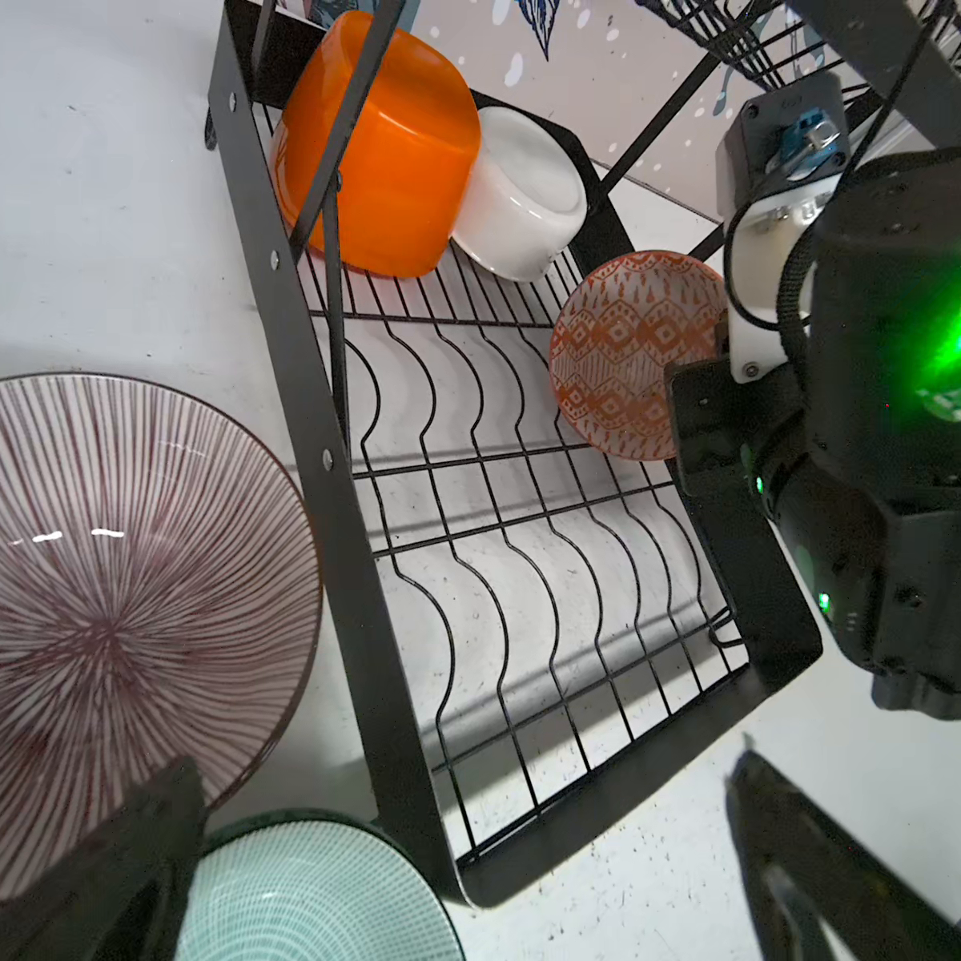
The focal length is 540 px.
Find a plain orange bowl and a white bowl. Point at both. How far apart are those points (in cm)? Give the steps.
Plain orange bowl: pixel (379, 150), depth ≈ 26.6 cm
White bowl: pixel (520, 199), depth ≈ 34.4 cm
Gap in the image plane ≈ 7.9 cm
Depth gap = 34.4 − 26.6 = 7.8 cm
Distance = √(gap in the image plane² + depth gap²) = √(7.9² + 7.8²) = 11.1 cm
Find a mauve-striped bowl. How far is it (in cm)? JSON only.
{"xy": [14, 641], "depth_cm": 15.4}
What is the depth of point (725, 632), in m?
0.380
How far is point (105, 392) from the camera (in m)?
0.152
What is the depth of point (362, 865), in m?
0.168
